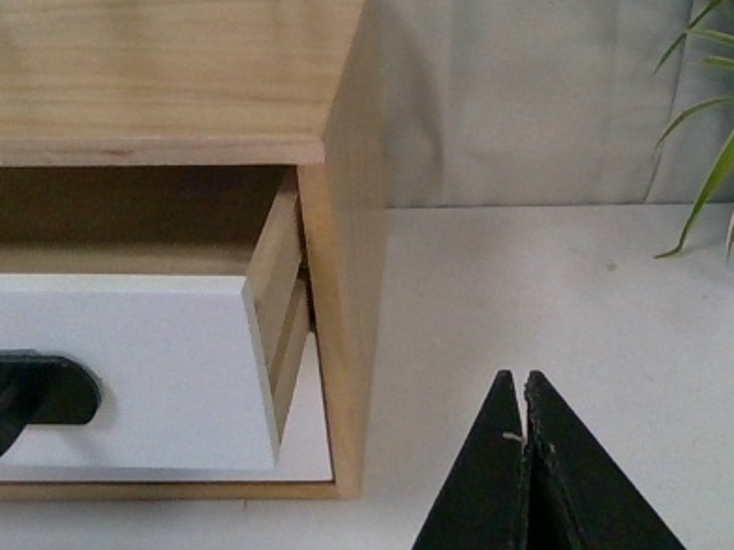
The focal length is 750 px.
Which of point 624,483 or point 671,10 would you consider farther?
point 671,10

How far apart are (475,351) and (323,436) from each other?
0.502 feet

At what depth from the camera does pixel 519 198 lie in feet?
2.070

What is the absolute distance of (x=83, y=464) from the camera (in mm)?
275

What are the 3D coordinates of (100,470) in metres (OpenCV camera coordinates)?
(-0.093, 0.068, 0.279)

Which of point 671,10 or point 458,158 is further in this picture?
point 458,158

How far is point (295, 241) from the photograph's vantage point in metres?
0.300

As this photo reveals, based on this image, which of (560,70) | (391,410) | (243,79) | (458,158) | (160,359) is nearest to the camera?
(160,359)

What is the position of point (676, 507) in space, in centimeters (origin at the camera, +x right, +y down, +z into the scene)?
(16.2, 12.2, 38.4)

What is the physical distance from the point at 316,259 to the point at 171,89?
0.100m

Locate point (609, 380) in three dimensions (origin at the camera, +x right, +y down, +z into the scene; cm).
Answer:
(15.2, 6.6, 46.3)

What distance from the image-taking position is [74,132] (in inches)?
11.53

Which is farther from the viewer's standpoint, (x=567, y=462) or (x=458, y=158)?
(x=458, y=158)

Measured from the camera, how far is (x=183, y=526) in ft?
1.302

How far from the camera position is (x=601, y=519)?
0.071 m

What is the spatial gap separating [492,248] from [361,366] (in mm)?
228

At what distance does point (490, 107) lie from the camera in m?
0.578

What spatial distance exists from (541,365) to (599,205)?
21.0 cm

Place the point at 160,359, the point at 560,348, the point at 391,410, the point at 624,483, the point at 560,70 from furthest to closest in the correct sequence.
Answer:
the point at 560,70 > the point at 560,348 > the point at 391,410 > the point at 160,359 > the point at 624,483

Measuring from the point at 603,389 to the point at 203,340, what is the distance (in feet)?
0.981

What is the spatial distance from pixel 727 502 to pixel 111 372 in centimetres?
31.6

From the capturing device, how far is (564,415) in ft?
0.287

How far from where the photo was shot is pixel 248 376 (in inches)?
9.62
